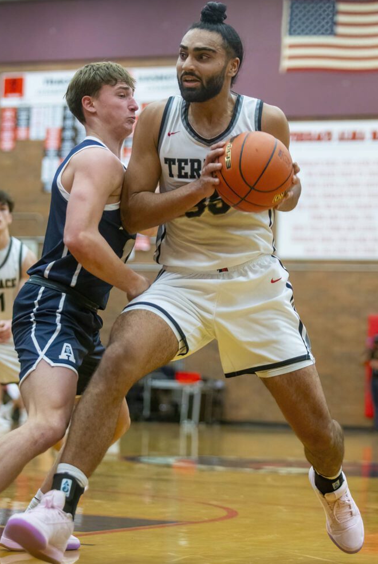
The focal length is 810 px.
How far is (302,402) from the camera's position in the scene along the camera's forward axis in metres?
3.26

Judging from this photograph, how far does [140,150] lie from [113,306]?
12.8 m

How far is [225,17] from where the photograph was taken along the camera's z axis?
3357 millimetres

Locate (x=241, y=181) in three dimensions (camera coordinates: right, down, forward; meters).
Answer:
(0.20, -0.38, 3.10)

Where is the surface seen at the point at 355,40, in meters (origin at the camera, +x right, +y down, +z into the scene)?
(2.84, -4.09, 13.77)

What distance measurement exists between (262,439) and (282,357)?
890cm

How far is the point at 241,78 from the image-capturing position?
15568 mm

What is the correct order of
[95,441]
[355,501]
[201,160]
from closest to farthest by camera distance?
1. [95,441]
2. [201,160]
3. [355,501]

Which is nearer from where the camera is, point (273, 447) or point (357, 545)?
point (357, 545)

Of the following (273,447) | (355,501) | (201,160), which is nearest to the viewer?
(201,160)

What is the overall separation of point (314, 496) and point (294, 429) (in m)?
2.28

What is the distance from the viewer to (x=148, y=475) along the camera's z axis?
6327 mm

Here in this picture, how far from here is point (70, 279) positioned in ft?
11.0

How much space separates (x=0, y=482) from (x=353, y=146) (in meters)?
13.0

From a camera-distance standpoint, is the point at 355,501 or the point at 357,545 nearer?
the point at 357,545

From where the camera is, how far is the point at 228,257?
334 cm

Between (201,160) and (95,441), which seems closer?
(95,441)

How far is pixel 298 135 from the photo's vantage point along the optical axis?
15.3m

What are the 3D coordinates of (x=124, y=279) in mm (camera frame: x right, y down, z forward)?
(-254, -8, 3192)

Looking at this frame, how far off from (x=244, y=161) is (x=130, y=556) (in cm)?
161

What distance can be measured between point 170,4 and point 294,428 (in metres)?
14.0

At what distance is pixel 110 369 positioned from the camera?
2.91 meters

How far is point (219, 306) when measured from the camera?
3.29 meters
